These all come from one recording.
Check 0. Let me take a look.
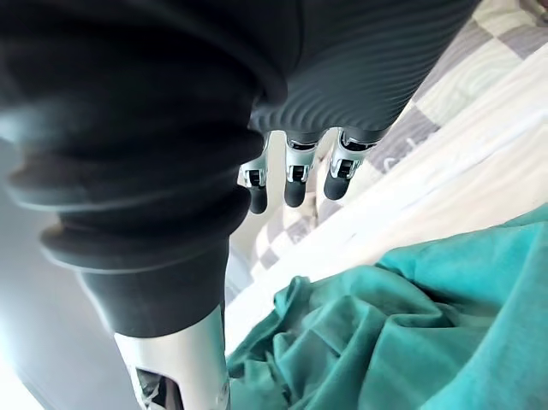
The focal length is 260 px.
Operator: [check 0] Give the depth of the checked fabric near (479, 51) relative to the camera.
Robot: 36.9 centimetres from the camera.
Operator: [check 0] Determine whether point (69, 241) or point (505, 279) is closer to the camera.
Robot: The nearer one is point (69, 241).
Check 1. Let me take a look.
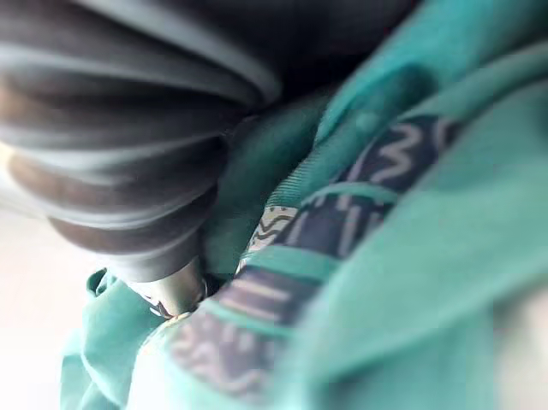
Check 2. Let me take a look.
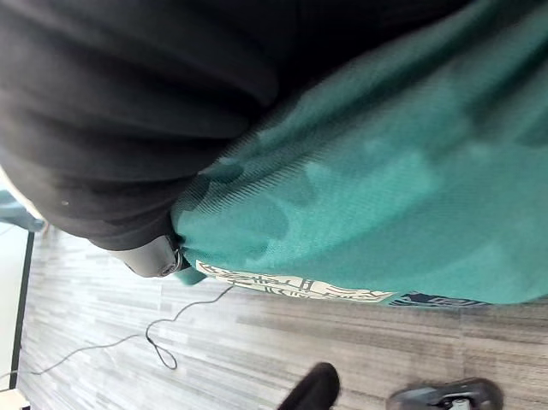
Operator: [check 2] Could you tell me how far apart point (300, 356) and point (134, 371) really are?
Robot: Roughly 75.4 centimetres.
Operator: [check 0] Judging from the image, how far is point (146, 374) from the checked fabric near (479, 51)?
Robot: roughly 53.3 centimetres
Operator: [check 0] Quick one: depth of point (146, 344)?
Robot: Somewhere near 6.9 centimetres.
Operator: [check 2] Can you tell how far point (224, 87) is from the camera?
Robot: About 6.5 centimetres from the camera.
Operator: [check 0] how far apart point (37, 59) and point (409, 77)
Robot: About 8.7 centimetres apart.
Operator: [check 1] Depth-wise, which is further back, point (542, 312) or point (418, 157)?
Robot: Point (418, 157) is more distant.
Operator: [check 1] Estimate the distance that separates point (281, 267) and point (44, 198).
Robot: Roughly 6.3 centimetres.
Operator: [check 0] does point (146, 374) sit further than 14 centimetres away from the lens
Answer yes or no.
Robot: No.
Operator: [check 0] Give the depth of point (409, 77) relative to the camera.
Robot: Point (409, 77) sits about 7.4 centimetres away.
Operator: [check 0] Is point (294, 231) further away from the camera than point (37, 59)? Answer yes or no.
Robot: Yes.
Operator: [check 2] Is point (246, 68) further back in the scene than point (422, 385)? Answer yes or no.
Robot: No.
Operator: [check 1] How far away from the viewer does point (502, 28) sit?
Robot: 6.6 centimetres from the camera.
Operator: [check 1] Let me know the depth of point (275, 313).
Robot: It's 6.6 centimetres away.
